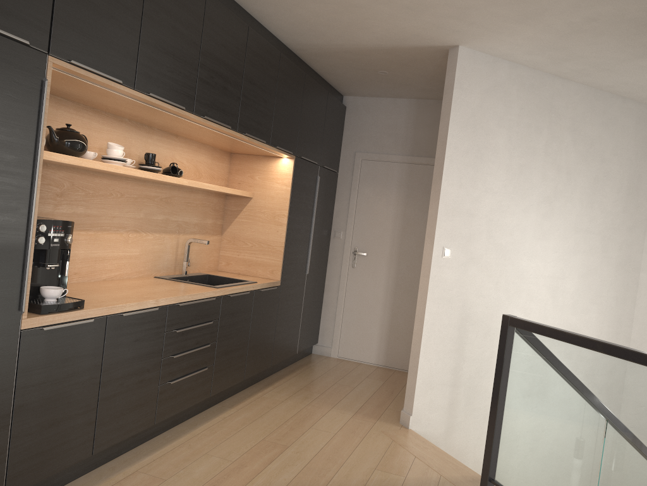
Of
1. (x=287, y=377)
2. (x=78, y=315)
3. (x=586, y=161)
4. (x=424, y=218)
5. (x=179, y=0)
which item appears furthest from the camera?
(x=424, y=218)

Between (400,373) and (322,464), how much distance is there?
2425 mm

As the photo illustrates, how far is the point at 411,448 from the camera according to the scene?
142 inches

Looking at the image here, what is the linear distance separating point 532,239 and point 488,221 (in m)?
0.48

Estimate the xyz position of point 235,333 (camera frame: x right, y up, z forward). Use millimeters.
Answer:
(-630, -653, 4036)

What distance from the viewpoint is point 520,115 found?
164 inches

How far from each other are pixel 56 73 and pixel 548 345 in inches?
102

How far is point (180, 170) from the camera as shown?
12.6 feet

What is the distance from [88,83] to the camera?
8.35ft

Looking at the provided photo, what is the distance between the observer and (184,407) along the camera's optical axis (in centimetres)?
349

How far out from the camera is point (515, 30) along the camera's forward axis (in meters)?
3.47

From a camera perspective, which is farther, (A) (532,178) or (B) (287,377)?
(B) (287,377)

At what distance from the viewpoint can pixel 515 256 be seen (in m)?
4.26

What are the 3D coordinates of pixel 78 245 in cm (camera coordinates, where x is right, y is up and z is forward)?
(-144, -2, 328)

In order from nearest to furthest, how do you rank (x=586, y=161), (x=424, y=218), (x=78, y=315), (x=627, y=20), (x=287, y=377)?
(x=78, y=315) → (x=627, y=20) → (x=586, y=161) → (x=287, y=377) → (x=424, y=218)

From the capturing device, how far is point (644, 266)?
491 cm

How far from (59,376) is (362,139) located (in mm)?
3979

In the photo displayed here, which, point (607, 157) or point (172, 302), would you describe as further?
point (607, 157)

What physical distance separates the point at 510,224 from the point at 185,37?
8.66 feet

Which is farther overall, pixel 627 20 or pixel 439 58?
pixel 439 58

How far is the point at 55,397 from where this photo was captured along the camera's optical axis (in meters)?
2.45

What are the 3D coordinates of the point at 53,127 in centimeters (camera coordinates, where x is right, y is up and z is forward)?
(-145, 62, 300)

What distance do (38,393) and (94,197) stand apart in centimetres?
135
